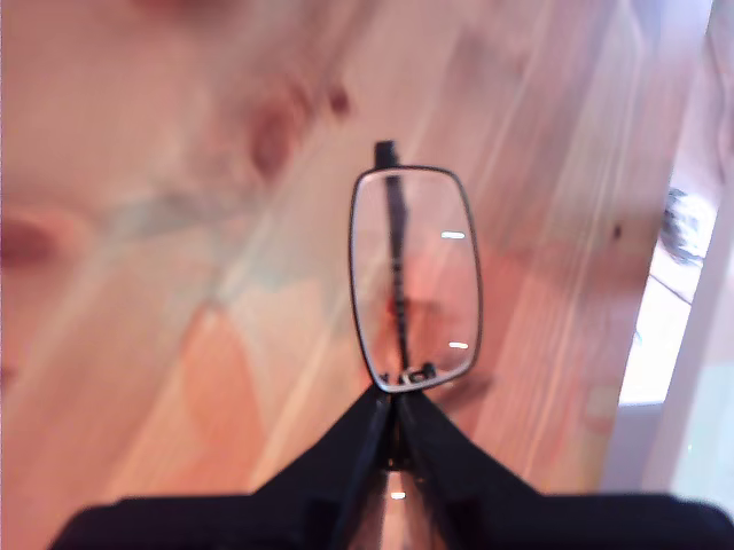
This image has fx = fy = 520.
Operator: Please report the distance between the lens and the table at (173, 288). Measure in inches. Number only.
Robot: 8.3
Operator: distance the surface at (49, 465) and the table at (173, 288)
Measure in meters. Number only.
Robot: 0.076
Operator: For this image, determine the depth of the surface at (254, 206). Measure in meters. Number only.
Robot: 0.230
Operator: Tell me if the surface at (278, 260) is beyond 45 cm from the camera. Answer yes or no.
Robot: No.
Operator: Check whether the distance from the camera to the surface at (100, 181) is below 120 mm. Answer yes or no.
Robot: No.
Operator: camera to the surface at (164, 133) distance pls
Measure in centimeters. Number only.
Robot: 21.9
